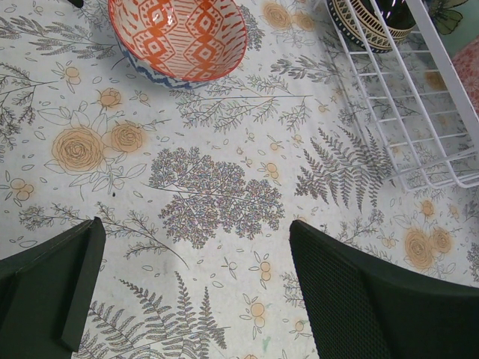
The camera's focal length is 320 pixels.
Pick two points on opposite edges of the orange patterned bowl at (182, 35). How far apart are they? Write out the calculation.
Actual span ≈ 10.9 cm
Edge pixels: (120, 41), (246, 41)
Apparent span = 246 − 120 = 126 px
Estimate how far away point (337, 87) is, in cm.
38.5
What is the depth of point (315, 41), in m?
0.396
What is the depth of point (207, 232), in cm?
27.5
